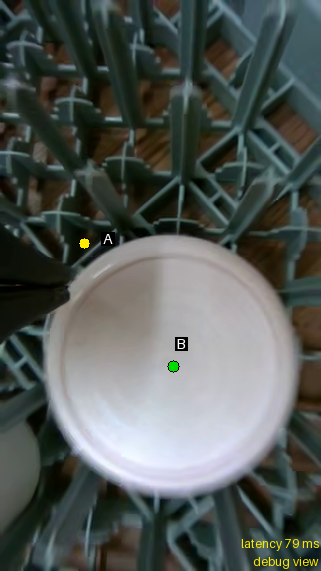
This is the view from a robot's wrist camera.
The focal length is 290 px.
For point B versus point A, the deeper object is point A.
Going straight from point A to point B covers 12 cm.
